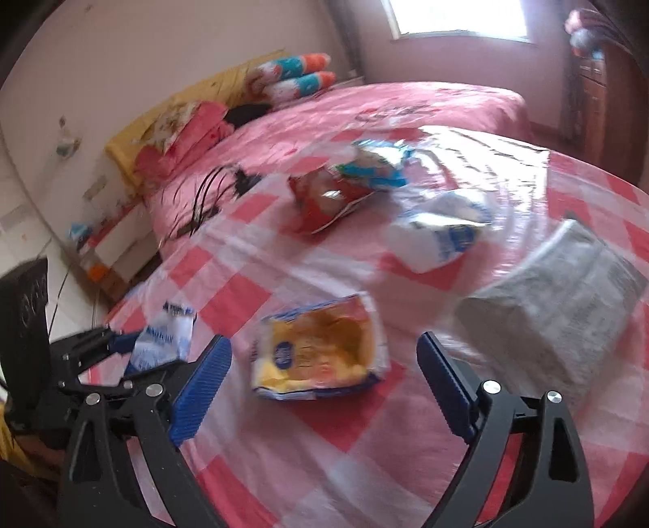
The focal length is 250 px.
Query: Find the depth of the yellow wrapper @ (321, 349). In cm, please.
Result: 13.0 cm
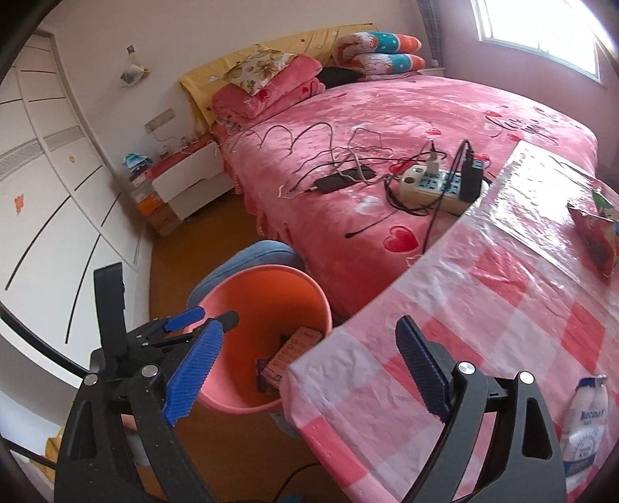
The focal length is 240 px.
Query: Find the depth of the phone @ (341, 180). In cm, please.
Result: 51.4 cm
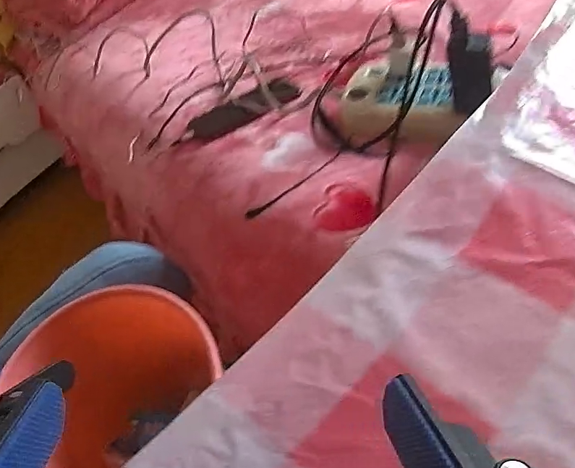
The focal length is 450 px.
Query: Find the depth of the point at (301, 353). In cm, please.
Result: 18.2 cm
